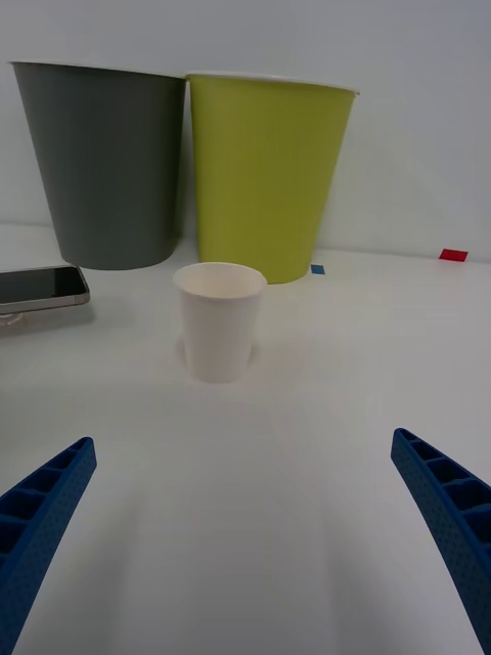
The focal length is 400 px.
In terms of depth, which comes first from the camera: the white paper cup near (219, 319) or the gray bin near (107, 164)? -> The white paper cup.
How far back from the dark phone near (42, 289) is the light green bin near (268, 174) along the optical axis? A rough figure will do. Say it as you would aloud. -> Seven centimetres.
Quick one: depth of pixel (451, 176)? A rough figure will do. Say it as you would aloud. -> Sixty-one centimetres.
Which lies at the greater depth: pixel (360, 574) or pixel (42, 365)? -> Pixel (42, 365).
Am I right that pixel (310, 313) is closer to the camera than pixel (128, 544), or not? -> No.
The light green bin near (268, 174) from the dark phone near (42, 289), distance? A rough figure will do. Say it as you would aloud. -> Twenty-seven centimetres.
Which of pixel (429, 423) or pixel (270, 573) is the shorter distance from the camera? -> Pixel (270, 573).
